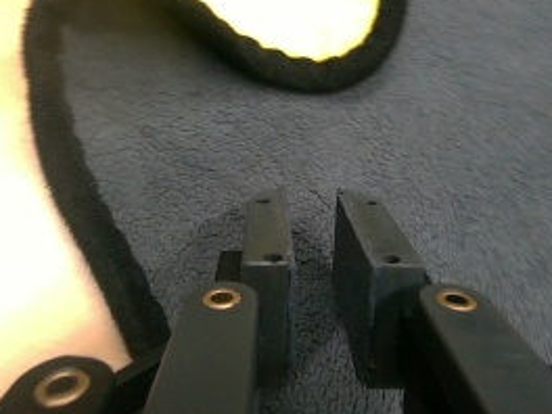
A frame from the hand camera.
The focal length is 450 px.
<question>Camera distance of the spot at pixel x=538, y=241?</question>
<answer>Estimated at 12.4 cm.</answer>
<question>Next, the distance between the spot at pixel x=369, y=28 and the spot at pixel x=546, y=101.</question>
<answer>About 7.0 cm.</answer>
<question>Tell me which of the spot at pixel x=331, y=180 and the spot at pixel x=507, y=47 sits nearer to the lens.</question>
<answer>The spot at pixel x=331, y=180 is nearer the lens.</answer>
